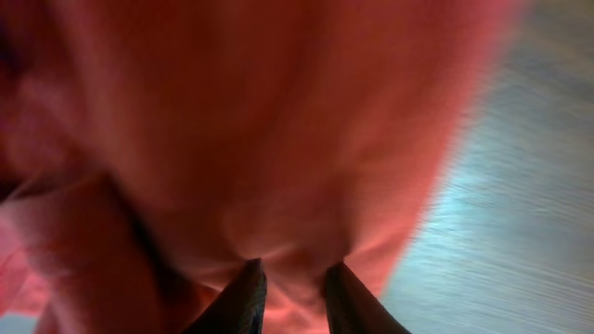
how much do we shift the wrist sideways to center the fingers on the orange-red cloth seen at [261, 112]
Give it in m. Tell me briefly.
Around 0.009 m left.
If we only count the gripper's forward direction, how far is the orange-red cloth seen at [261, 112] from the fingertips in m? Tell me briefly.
The orange-red cloth seen at [261, 112] is 0.010 m ahead.
